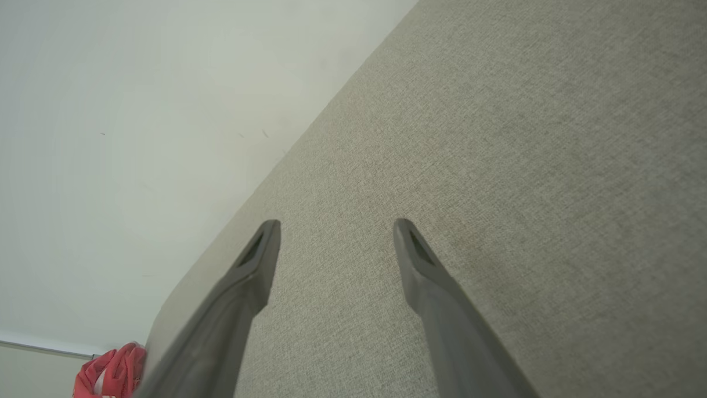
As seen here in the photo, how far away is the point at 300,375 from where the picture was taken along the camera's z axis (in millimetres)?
186

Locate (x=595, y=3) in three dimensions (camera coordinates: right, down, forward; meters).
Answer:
(0.127, -0.102, 0.143)

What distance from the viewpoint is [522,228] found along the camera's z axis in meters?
0.129

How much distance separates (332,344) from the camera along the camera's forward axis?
0.177 meters

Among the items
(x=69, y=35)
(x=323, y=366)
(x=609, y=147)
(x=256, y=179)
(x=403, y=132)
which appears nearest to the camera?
(x=609, y=147)

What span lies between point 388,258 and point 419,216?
0.031 meters

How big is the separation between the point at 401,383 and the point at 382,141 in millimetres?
162

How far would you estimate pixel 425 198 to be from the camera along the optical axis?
17.1cm

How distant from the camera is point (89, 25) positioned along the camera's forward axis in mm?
410

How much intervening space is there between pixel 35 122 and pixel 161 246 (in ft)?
1.178

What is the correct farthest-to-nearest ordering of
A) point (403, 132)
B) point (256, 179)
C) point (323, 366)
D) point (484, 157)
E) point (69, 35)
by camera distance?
point (256, 179) → point (69, 35) → point (403, 132) → point (323, 366) → point (484, 157)

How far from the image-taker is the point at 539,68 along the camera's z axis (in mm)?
153

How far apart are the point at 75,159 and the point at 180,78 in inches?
11.31

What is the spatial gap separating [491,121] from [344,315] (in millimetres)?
144

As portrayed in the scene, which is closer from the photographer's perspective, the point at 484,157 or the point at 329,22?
the point at 484,157

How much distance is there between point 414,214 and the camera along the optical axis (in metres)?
0.172

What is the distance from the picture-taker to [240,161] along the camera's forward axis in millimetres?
604

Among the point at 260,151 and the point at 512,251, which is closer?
the point at 512,251

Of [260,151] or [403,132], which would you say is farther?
[260,151]

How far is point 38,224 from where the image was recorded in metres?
0.599

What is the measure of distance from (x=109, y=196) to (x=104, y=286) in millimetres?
341

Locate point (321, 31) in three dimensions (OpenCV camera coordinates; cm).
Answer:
(-5.5, -28.7, 48.0)

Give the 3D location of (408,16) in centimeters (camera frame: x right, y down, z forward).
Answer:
(6.1, -20.2, 31.1)
